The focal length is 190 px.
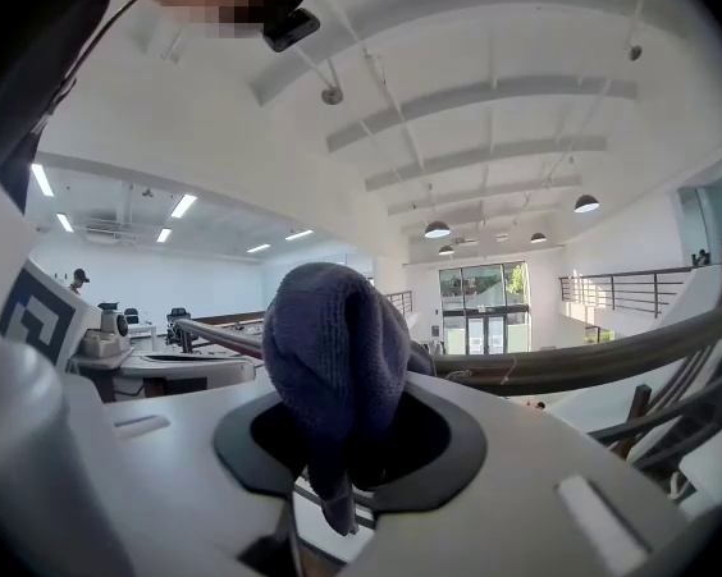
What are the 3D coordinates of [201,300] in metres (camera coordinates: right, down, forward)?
(-5.126, 0.431, 5.152)

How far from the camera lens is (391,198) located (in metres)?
4.643

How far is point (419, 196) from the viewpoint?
449.6 centimetres

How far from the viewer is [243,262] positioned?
6511mm

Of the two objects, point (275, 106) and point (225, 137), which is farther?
point (275, 106)

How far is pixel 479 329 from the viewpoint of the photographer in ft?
21.331

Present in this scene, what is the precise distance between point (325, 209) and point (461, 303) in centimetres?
605.9

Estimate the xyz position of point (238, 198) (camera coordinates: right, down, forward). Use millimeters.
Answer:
(-1212, -879, 1599)

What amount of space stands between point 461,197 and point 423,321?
4670 millimetres

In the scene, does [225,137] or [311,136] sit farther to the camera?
[311,136]

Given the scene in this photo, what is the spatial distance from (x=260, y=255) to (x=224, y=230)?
157.4 centimetres

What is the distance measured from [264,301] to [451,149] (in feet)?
24.992

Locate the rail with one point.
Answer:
[613,355]

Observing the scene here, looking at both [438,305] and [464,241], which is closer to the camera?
[464,241]

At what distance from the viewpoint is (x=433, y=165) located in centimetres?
327.2

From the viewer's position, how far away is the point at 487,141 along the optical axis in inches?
100.56

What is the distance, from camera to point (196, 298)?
5.016 meters

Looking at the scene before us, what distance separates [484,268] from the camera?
20.547ft
